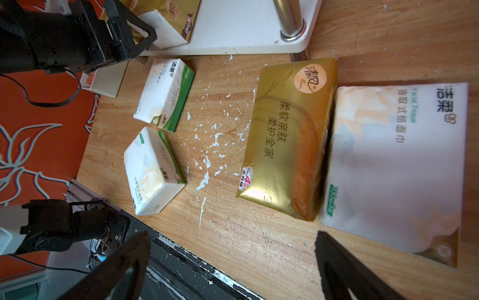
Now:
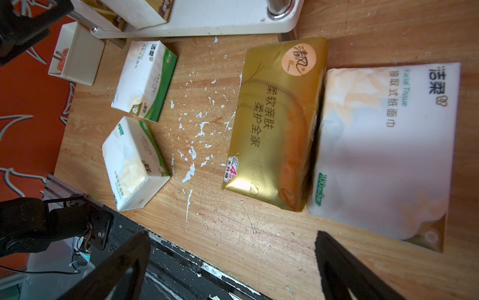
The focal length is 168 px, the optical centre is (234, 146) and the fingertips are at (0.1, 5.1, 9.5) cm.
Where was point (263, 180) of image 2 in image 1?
[276, 189]
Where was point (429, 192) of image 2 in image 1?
[441, 206]
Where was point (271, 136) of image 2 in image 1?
[284, 148]
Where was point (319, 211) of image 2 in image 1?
[330, 222]
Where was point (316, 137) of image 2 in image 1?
[327, 151]
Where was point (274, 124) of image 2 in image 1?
[287, 137]
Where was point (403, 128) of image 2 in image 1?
[413, 144]
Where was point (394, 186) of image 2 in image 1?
[405, 199]
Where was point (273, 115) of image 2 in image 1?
[286, 129]
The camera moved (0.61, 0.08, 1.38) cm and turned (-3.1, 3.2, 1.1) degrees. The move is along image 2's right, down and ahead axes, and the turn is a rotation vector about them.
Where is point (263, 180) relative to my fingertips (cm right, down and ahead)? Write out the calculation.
In image 1: (276, 189)
Lens distortion: small
Without the rotation = (276, 189) rotated by (3.1, -3.2, -1.1) degrees = (266, 178)
Parallax in x = 266 - 263 = 3 px, too small to triangulate
Depth ≈ 15.5 cm
Right of the camera ≈ 2.7 cm
Down from the camera ≈ 2.9 cm
From the fingertips = (right, down, depth) - fingertips = (2.7, 2.9, 15.5) - (0.1, 5.1, 9.5) = (2.6, -2.2, 6.0) cm
If I closed now, would that point be between the fingertips? no
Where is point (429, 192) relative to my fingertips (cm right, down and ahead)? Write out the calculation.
In image 1: (441, 206)
Lens distortion: small
Without the rotation = (441, 206) rotated by (3.1, -3.2, -1.1) degrees = (417, 189)
Parallax in x = 417 - 429 = -12 px
Pixels from centre = 417 - 234 = 183 px
Depth = (focal length × move right - pixels from centre × move ahead) / parallax = (168 × 0.61 - 183 × 1.38) / (-12) = (102.48 - 252.54) / (-12) = -150.06 / (-12) = 12.5 cm
Right of the camera ≈ 14.6 cm
Down from the camera ≈ 3.2 cm
From the fingertips = (right, down, depth) - fingertips = (14.6, 3.2, 12.5) - (0.1, 5.1, 9.5) = (14.5, -1.9, 3.0) cm
If I closed now, would that point be between the fingertips? no
